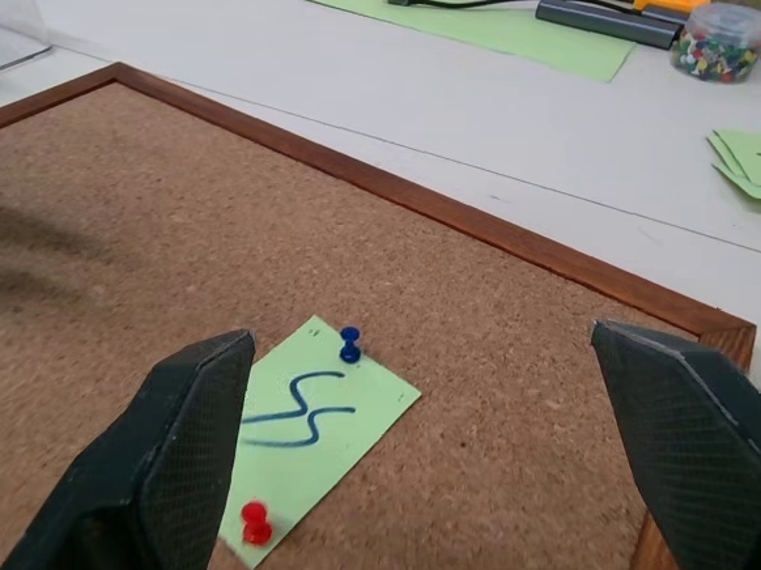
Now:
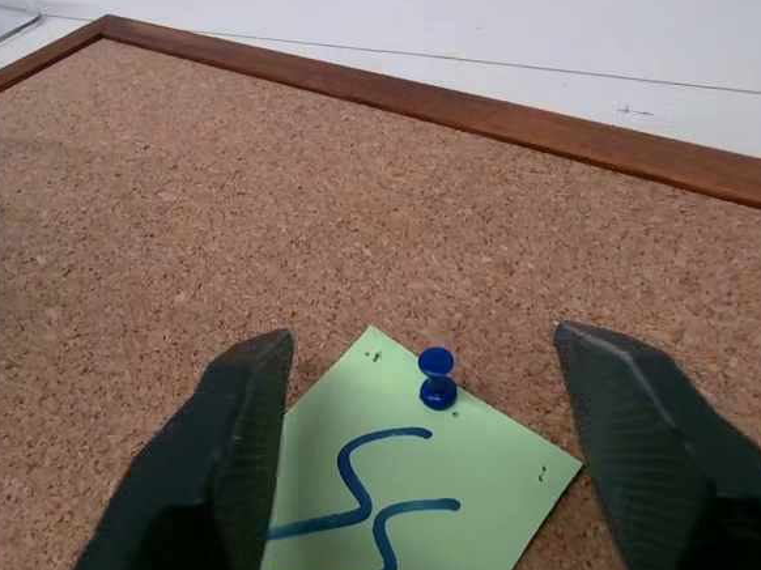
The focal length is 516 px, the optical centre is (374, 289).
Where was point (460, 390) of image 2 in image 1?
[362, 354]
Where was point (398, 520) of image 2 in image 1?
[321, 416]
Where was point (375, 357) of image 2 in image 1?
[315, 333]
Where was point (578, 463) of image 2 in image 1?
[419, 393]
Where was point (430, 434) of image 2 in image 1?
[344, 375]
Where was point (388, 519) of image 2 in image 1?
[316, 415]
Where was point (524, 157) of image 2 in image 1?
[420, 222]
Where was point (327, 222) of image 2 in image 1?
[290, 250]
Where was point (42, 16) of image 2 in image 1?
[52, 46]
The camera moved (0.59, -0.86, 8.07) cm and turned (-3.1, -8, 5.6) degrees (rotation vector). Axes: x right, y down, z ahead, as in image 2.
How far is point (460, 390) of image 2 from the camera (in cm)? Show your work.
Match in image 1: (362, 354)
Lens distortion: small
Corrected for the turn = (362, 354) rotated by (3.1, 8, -5.6) degrees = (439, 324)
Shift in y = 324 - 390 = -66 px
Pixels from centre = 324 - 289 = 35 px
Depth = (focal length * move down - pixels from centre * move ahead) / shift = (516 * (-0.86) - 35 * 8.07) / (-66) = (-443.76 - 282.45) / (-66) = -726.21 / (-66) = 11.0 cm
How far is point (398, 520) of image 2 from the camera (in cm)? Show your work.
Match in image 1: (321, 416)
Lens distortion: small
Corrected for the turn = (321, 416) rotated by (3.1, 8, -5.6) degrees = (404, 387)
Shift in y = 387 - 520 = -133 px
Pixels from centre = 387 - 289 = 98 px
Depth = (focal length * move down - pixels from centre * move ahead) / shift = (516 * (-0.86) - 98 * 8.07) / (-133) = (-443.76 - 790.86) / (-133) = -1234.62 / (-133) = 9.3 cm
